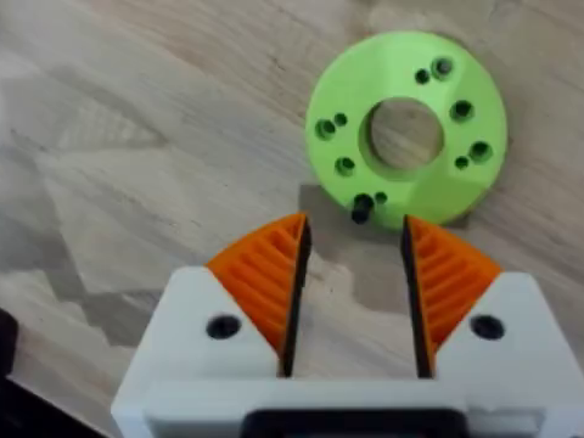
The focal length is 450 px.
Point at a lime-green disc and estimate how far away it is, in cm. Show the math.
Pixel: (402, 65)
Edge pixels: (307, 140), (506, 118)
Size in the image = √((506 - 307)² + (140 - 118)²) = 200 px
Physical size ≈ 8.8 cm
Depth = focal length · physical size / size in the image = 450 · 8.8 / 200 = 19.8 cm
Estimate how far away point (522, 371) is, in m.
0.118
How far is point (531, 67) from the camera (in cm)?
19.4
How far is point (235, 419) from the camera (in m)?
0.105
